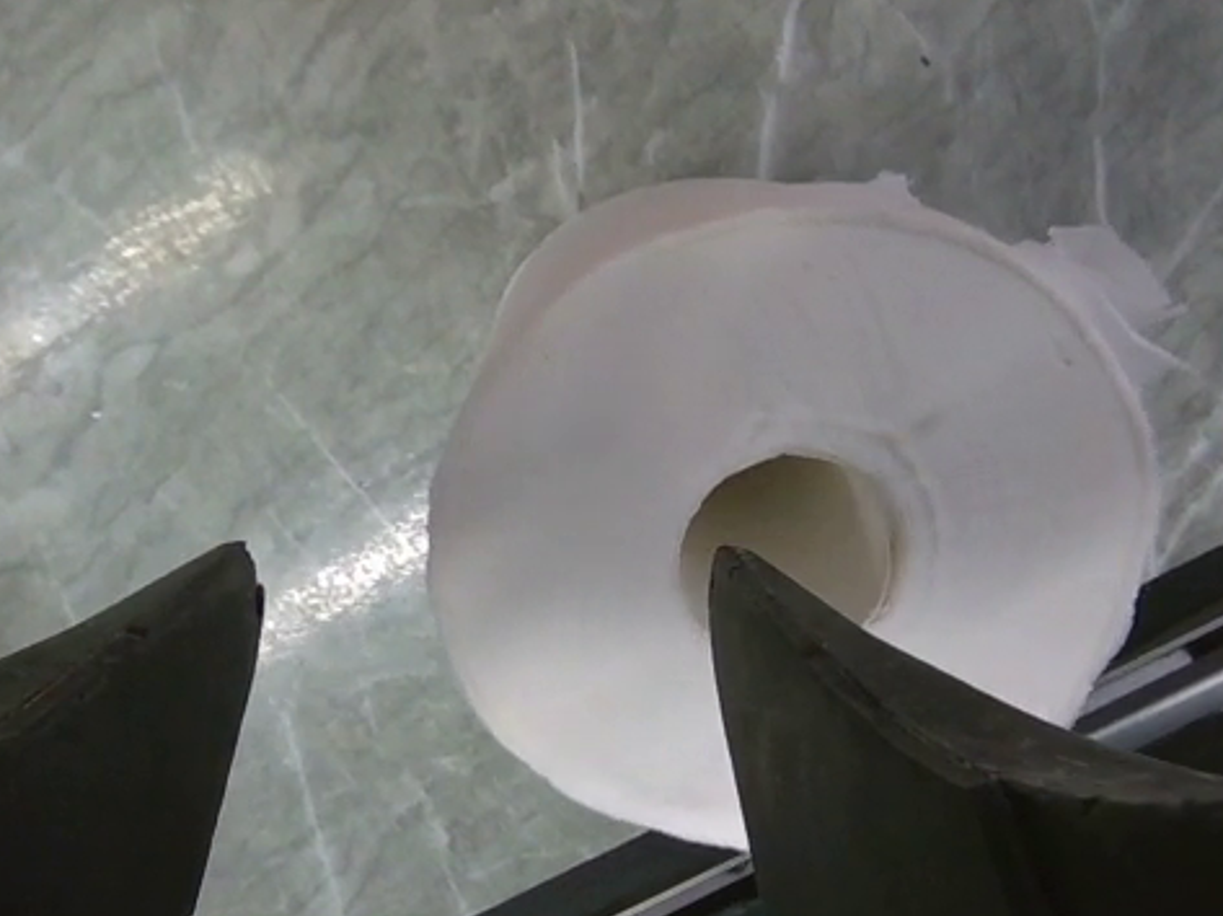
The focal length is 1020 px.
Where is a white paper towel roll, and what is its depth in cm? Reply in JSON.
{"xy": [833, 381], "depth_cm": 14.8}
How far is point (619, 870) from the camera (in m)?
0.302
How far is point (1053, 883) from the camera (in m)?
0.053
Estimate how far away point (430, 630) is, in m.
0.277
